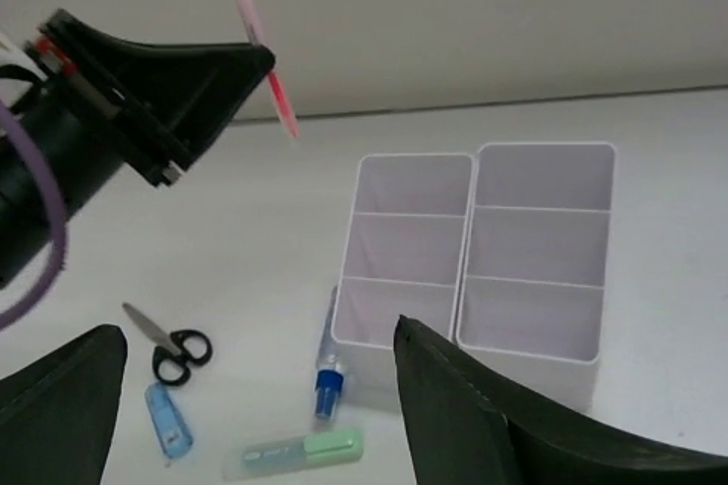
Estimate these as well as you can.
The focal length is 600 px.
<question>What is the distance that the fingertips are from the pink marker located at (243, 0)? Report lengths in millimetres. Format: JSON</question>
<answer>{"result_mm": 243}</answer>
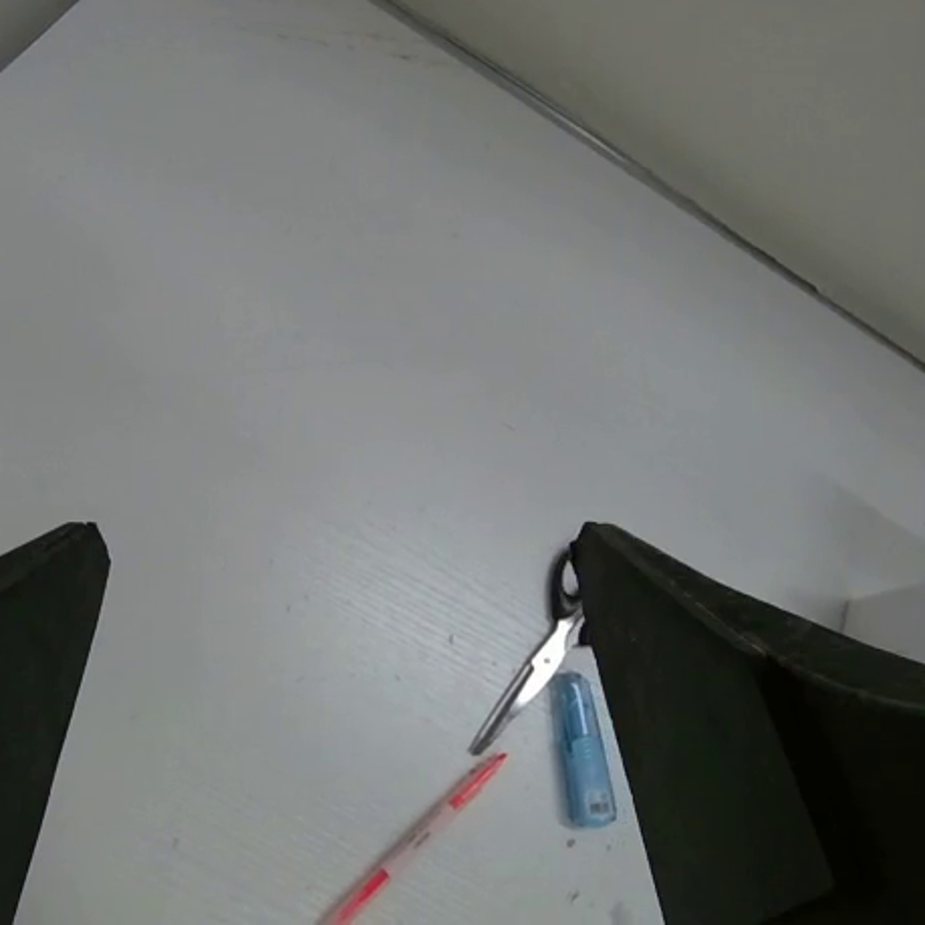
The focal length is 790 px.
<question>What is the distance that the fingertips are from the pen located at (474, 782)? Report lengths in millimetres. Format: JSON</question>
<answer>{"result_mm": 337}</answer>
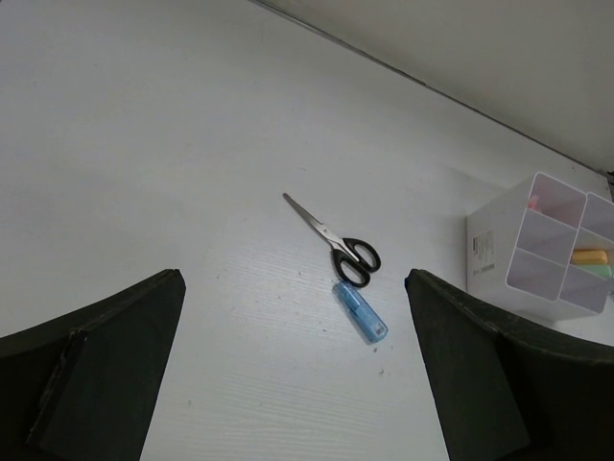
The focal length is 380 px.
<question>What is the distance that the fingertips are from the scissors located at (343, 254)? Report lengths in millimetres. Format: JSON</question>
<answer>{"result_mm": 335}</answer>
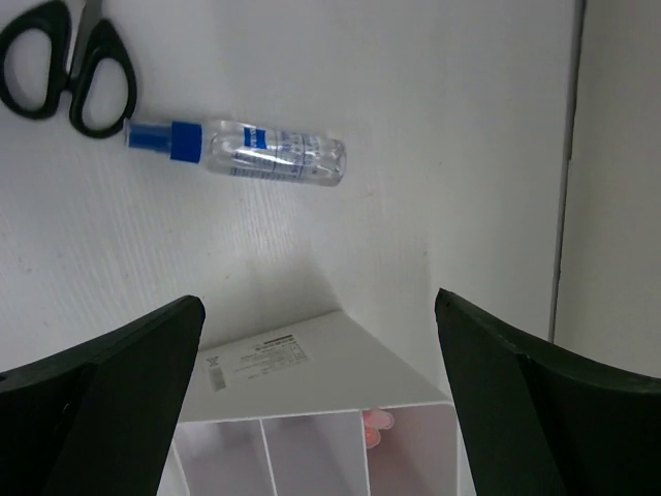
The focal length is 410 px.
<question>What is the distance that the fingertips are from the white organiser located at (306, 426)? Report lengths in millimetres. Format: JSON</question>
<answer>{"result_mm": 217}</answer>
